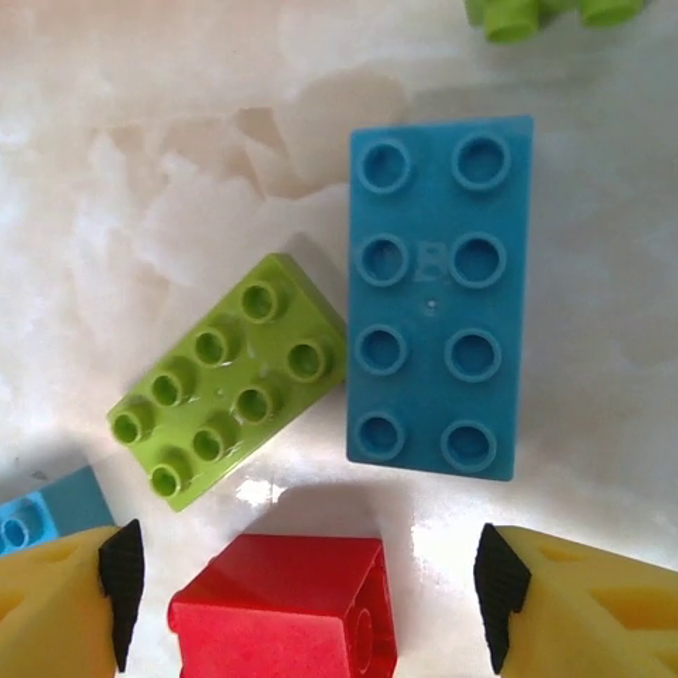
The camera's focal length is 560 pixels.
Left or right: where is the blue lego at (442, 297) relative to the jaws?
right

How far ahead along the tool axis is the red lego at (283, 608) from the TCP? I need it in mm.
5 mm

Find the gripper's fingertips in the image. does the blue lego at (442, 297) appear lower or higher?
higher

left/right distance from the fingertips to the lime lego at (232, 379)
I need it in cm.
left: 1.7 cm

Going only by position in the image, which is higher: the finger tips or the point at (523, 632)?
the finger tips

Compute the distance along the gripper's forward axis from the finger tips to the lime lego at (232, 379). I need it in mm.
44 mm

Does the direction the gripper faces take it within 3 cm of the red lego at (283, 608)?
yes

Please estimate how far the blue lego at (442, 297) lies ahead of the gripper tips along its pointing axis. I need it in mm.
24 mm

